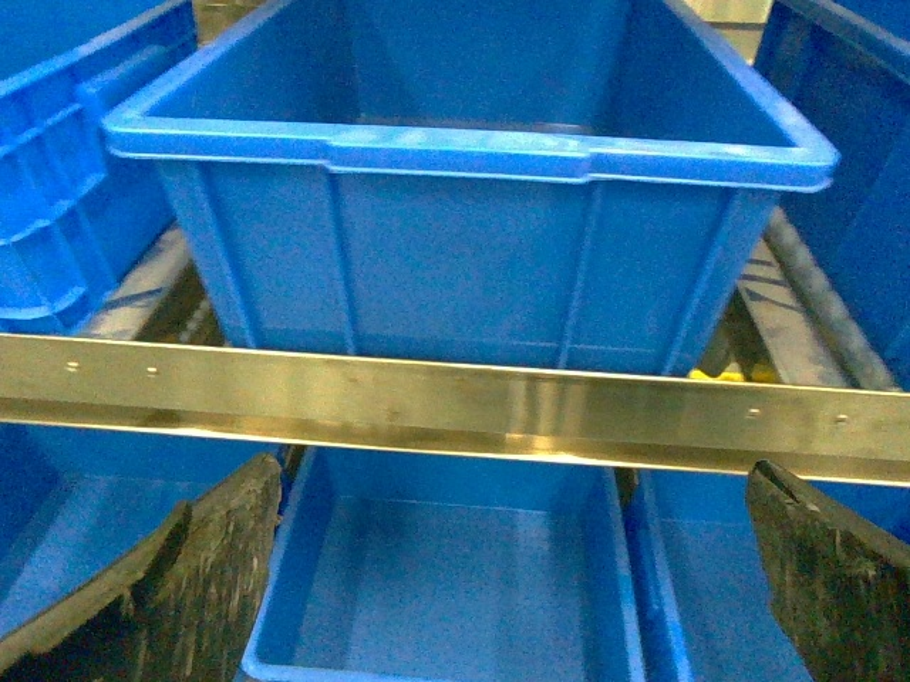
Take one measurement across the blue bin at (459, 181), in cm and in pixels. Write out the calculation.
Physical size ≈ 31.6 cm
Edges: (168, 187), (819, 187)
Apparent size = 819 - 168 = 651 px
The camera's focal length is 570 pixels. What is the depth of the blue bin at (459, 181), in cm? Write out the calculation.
Depth = focal length * physical size / apparent size = 570 * 31.6 / 651 = 27.7 cm
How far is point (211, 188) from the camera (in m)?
0.291
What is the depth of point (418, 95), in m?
0.679
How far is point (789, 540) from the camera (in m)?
0.088
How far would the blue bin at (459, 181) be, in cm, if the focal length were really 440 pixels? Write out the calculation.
Depth = focal length * physical size / apparent size = 440 * 31.6 / 651 = 21.4 cm
